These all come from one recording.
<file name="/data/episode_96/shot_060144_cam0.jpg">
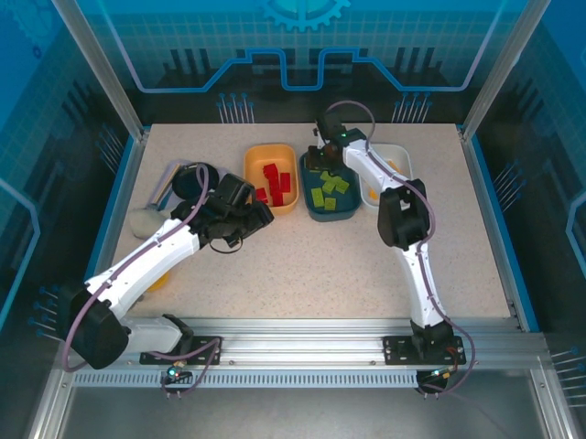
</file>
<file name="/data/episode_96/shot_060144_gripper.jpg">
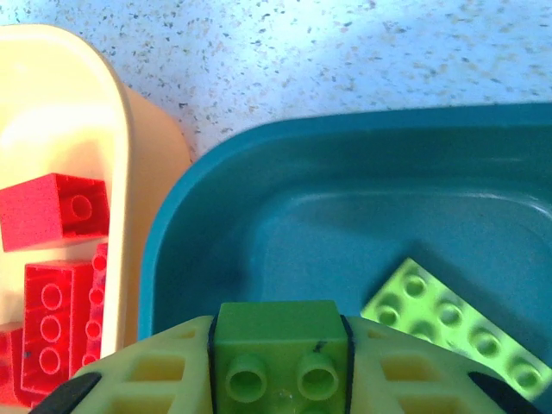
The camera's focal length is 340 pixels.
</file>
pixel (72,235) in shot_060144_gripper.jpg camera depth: 16.0 cm
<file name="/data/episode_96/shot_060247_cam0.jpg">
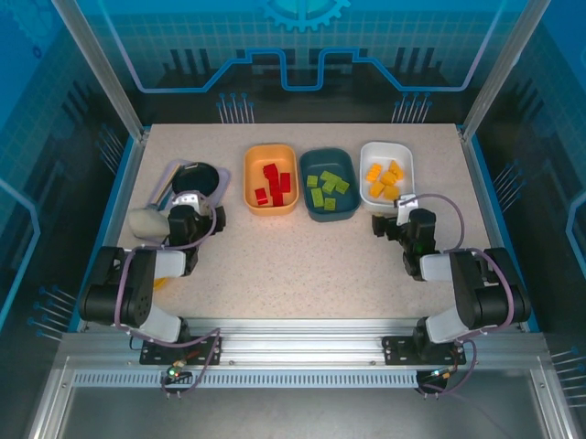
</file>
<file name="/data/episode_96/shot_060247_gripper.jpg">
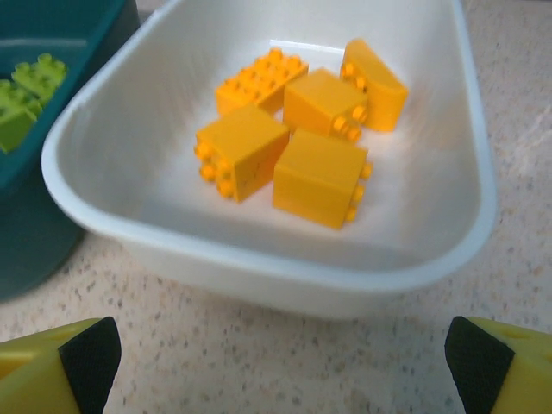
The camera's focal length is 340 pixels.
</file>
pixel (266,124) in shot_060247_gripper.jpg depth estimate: 17.6 cm
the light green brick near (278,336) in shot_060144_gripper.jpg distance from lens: 7.6 cm
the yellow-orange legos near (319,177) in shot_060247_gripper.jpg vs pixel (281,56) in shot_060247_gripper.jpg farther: pixel (281,56) in shot_060247_gripper.jpg
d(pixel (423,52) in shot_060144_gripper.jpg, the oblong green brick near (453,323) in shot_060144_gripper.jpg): 11.4 cm
